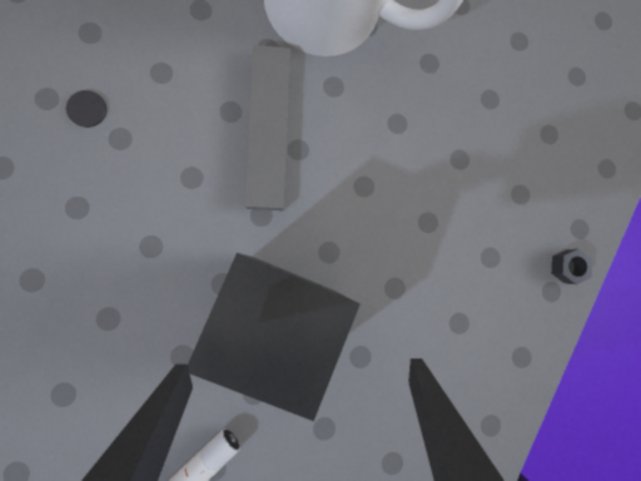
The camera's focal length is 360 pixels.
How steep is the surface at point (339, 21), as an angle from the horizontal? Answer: 90°
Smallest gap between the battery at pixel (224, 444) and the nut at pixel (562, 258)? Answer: 21.5 centimeters
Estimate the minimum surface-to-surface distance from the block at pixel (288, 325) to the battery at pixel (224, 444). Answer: 4.5 centimeters
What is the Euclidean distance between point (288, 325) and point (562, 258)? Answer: 18.3 centimeters
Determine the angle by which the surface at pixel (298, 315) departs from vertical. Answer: 90°
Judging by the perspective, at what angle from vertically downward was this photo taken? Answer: 7°
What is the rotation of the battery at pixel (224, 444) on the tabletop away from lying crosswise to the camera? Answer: 42°
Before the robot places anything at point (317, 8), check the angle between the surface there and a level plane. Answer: 90°
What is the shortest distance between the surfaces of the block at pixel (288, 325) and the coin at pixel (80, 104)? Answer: 11.5 centimeters
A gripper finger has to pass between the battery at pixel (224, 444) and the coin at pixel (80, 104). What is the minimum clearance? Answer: 18.5 centimeters
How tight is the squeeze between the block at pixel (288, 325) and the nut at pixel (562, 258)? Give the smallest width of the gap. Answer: 14.0 centimeters
